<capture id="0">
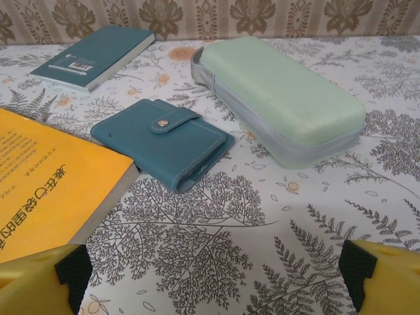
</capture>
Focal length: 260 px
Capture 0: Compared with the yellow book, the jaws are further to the right in the image.
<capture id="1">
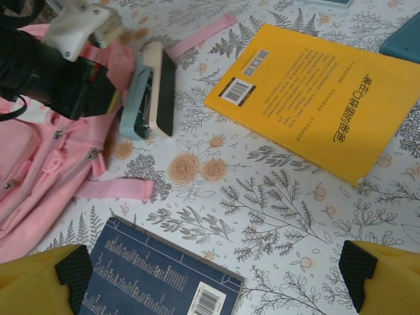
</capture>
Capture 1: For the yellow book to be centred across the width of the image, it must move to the left.
